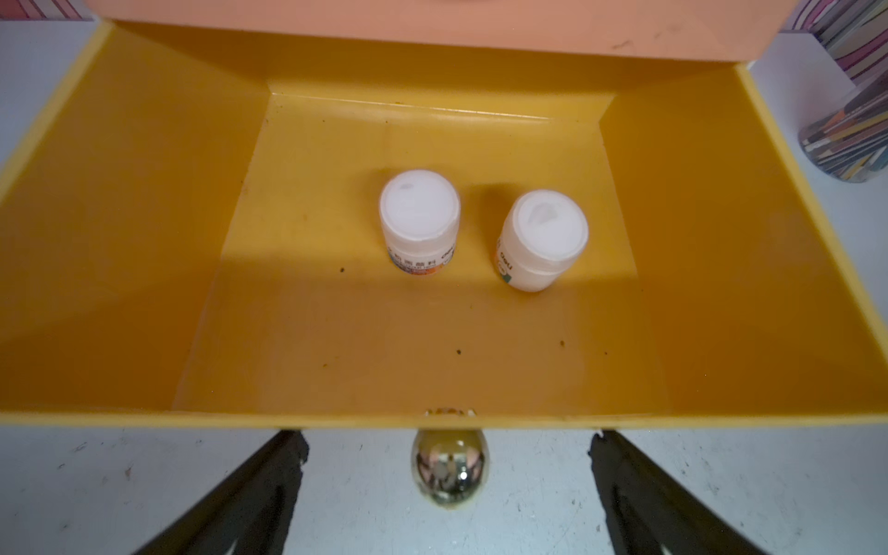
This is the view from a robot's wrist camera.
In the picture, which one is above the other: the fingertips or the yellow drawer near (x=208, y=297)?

the yellow drawer near (x=208, y=297)

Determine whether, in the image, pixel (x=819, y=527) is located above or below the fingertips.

below

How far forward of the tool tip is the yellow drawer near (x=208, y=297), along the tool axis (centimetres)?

6.6 centimeters

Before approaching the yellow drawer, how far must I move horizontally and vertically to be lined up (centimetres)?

11.4 centimeters to the left; 1.0 centimeters up

